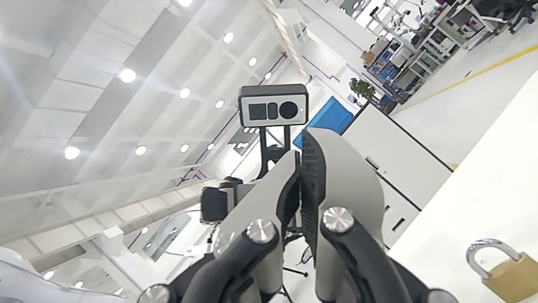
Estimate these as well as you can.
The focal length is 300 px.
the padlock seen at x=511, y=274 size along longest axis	6.1 cm
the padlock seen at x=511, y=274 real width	4.2 cm
